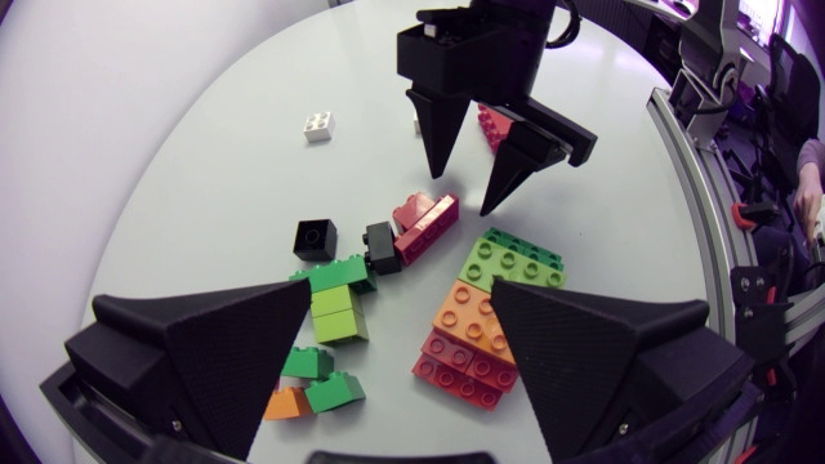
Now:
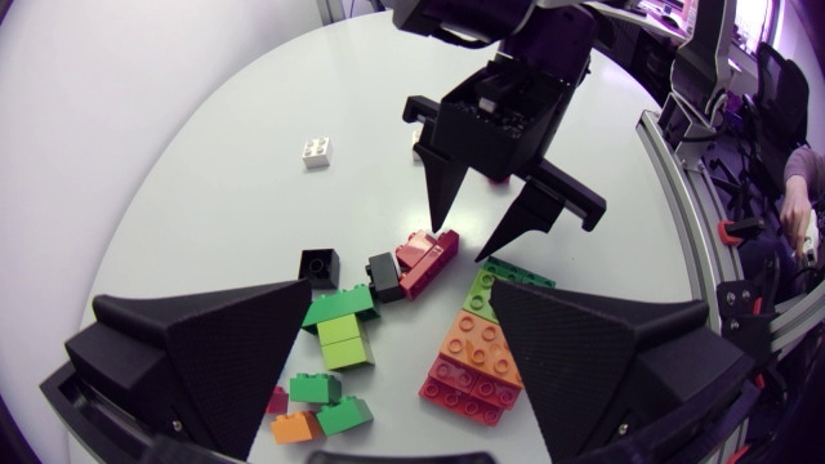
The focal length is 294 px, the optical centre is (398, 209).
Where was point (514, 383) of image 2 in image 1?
[513, 362]
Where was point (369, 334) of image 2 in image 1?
[364, 307]
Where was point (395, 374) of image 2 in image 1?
[388, 349]
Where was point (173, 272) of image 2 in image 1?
[174, 249]
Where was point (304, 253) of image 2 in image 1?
[301, 224]
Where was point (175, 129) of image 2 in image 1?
[182, 112]
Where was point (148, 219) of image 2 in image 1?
[153, 199]
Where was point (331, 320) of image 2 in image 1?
[324, 291]
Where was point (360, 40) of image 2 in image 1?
[366, 20]
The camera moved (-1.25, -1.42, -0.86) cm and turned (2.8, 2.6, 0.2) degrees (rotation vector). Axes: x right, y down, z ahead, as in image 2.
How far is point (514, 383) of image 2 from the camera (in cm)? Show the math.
Same point in image 1: (513, 362)
Lens distortion: too large to triangulate
Estimated depth ≈ 14.2 cm
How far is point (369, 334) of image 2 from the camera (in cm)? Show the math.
Same point in image 1: (364, 307)
Lens distortion: too large to triangulate
Estimated depth ≈ 22.7 cm
